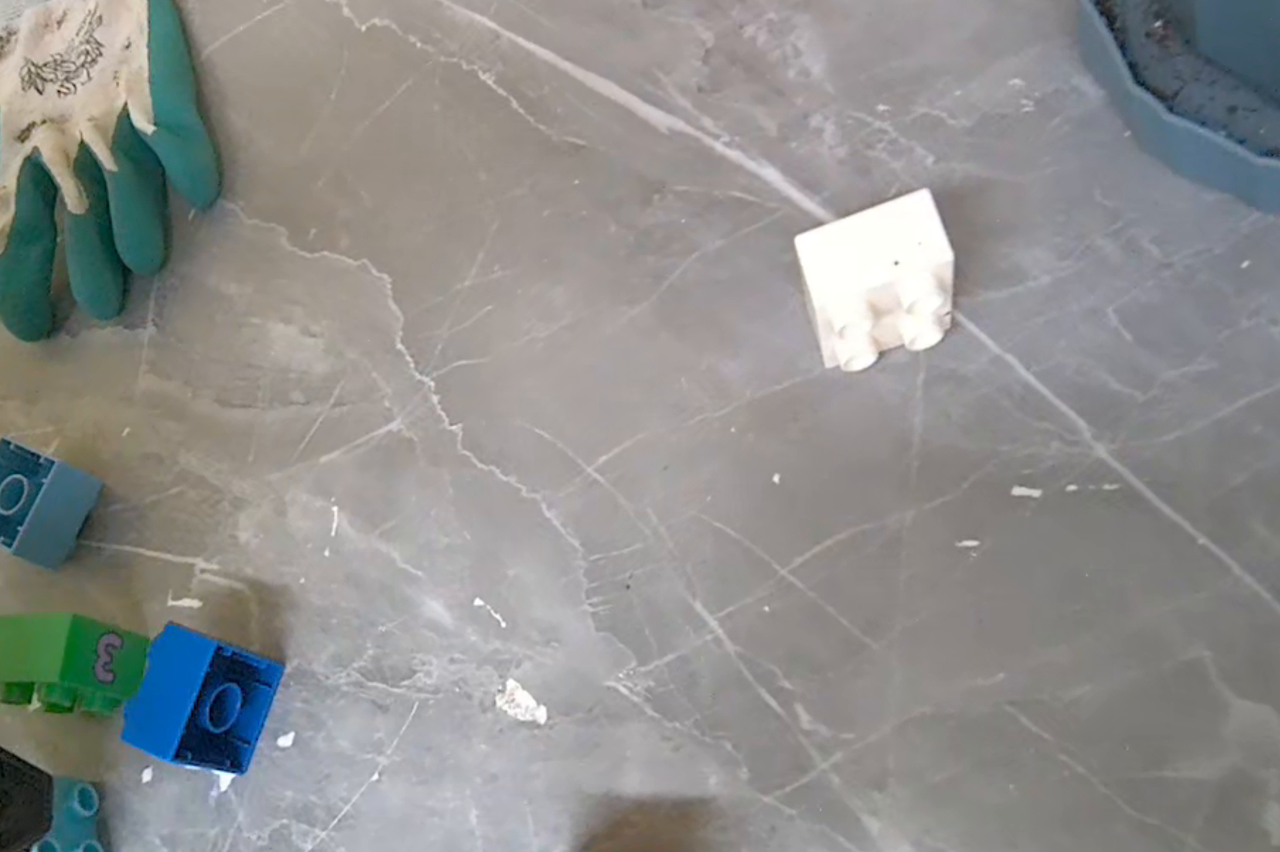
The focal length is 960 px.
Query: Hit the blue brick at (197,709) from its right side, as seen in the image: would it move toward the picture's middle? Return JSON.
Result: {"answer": "no"}
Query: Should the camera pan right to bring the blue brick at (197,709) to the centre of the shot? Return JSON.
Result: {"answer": "no"}
